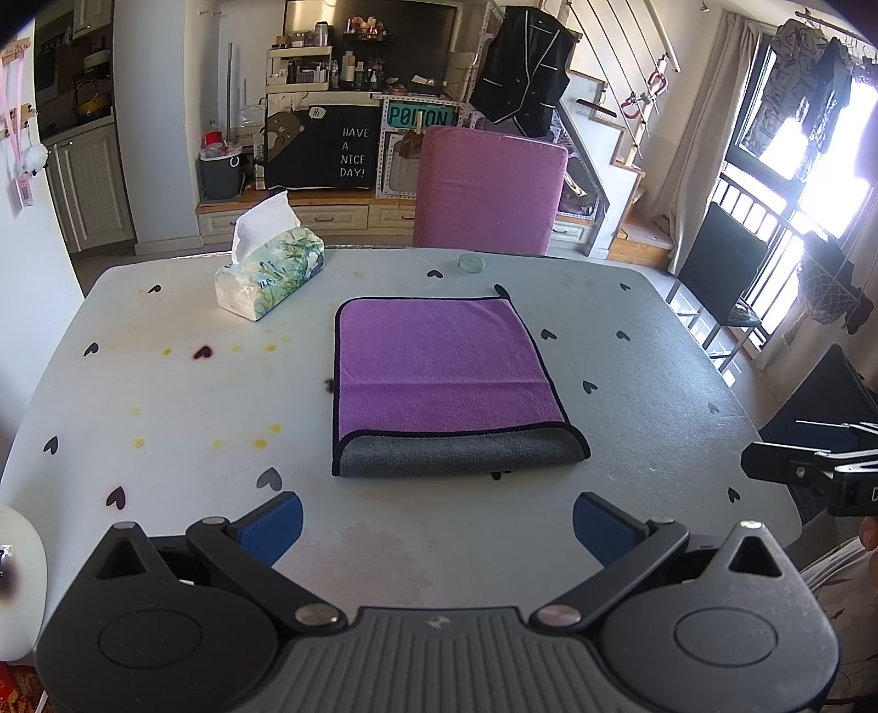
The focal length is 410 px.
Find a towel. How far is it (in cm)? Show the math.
Pixel: (439, 367)
Opposite edges: (330, 391), (553, 383)
Span in pixels = sqrt((553 - 330)**2 + (391 - 383)**2) = 223 px
Physical span ~ 29.7 cm
Distance from the camera = focal length * physical span / span in pixels = 410 * 29.7 / 223 = 54.6 cm
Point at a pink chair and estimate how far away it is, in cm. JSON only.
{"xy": [488, 192], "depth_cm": 181.7}
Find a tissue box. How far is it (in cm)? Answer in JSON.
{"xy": [269, 275], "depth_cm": 52.9}
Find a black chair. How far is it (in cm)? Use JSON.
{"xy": [724, 275], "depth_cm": 147.0}
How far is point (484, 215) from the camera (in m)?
1.896
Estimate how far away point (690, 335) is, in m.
0.718
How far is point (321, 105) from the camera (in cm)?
158.4
